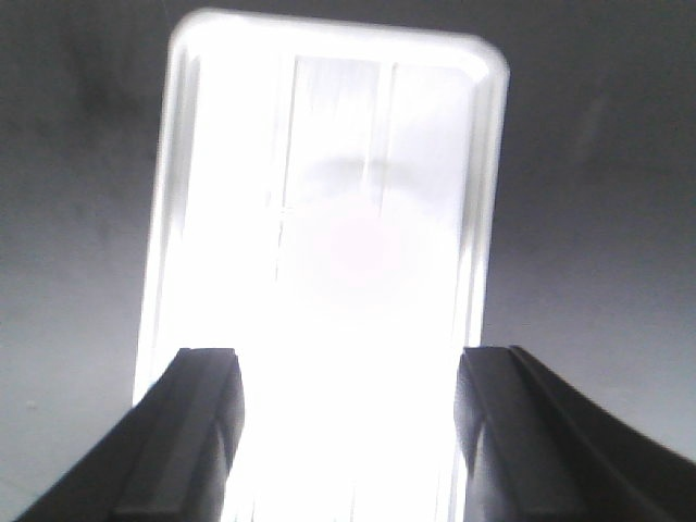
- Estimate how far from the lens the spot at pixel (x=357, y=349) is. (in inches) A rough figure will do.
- 9 in.
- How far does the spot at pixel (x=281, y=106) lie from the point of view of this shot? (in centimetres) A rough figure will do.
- 24 cm.
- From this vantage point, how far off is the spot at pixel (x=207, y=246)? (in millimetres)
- 243 mm.
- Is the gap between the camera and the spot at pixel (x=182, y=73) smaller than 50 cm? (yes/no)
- Yes.
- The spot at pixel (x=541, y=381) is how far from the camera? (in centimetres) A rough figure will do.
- 10 cm.
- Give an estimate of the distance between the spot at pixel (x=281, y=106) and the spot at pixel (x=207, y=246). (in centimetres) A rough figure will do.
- 7 cm.
